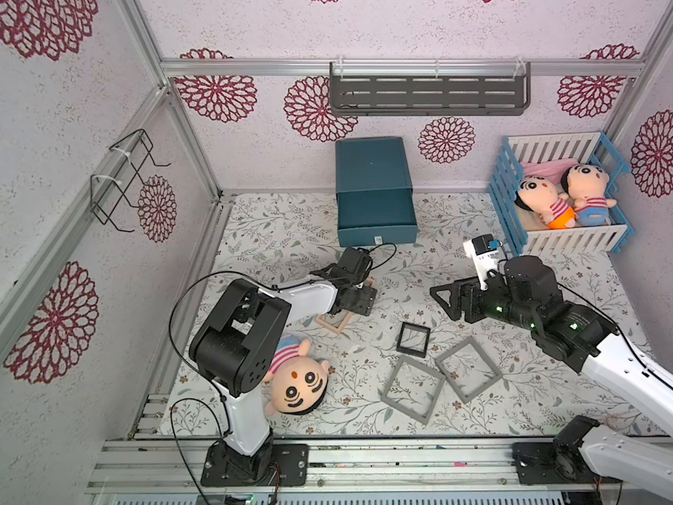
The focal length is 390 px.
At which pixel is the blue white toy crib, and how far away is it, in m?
(550, 192), 1.038 m
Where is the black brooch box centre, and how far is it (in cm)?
(413, 339), 93.0 cm
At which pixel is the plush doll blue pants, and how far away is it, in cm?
(586, 183), 104.5 cm
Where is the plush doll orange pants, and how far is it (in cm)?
(538, 195), 104.9 cm
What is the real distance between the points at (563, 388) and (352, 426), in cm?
47.1
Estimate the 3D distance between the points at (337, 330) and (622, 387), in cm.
60.2
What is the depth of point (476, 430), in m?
0.80
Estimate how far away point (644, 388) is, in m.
0.47
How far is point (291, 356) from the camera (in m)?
0.83
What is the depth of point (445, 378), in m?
0.85
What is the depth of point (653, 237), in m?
0.97
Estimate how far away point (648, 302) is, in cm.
97.9
